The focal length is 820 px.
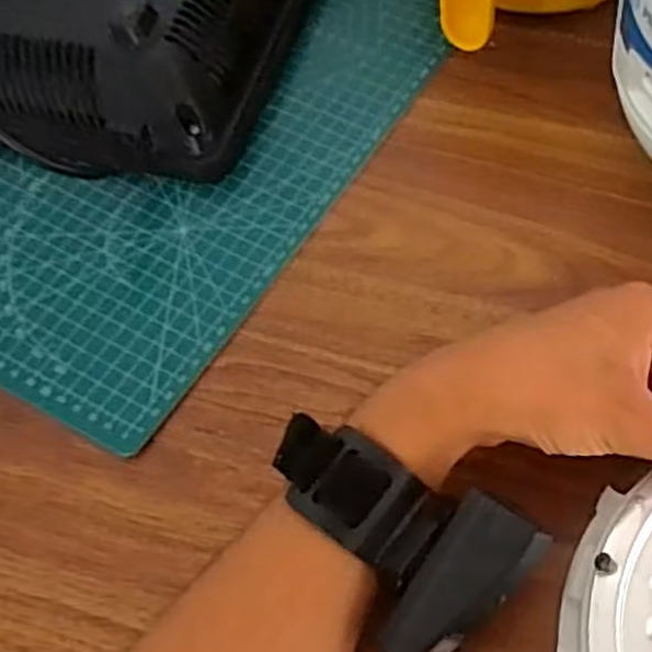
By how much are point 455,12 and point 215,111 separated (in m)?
0.137

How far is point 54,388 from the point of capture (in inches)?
16.70

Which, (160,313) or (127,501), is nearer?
(127,501)

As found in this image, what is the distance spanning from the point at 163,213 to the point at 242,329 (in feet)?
0.285

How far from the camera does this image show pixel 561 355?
0.294 meters

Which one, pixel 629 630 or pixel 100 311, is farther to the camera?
pixel 100 311

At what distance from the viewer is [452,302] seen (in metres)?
0.401

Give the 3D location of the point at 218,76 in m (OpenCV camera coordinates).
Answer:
(-0.052, -0.132, 0.481)

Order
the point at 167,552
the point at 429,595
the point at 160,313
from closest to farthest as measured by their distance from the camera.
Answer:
the point at 429,595 < the point at 167,552 < the point at 160,313

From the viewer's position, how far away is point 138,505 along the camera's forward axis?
38.6cm

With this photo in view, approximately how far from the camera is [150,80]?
1.509 feet

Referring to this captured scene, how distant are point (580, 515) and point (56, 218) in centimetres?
31.4

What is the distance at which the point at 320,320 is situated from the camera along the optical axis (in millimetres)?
414

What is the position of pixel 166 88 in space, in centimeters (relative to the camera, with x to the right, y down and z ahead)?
(-7.6, -11.9, 46.3)

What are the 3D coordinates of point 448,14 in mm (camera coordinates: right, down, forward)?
(67, -161, 443)

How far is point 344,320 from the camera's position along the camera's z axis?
41.1 centimetres

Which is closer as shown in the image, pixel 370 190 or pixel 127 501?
pixel 127 501

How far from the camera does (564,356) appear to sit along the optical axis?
294 mm

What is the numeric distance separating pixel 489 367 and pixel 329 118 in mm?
230

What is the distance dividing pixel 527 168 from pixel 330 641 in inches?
10.54

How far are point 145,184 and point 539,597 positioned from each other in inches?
11.84

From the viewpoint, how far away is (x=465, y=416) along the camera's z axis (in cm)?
29.6

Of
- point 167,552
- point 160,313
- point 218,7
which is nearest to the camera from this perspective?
point 167,552
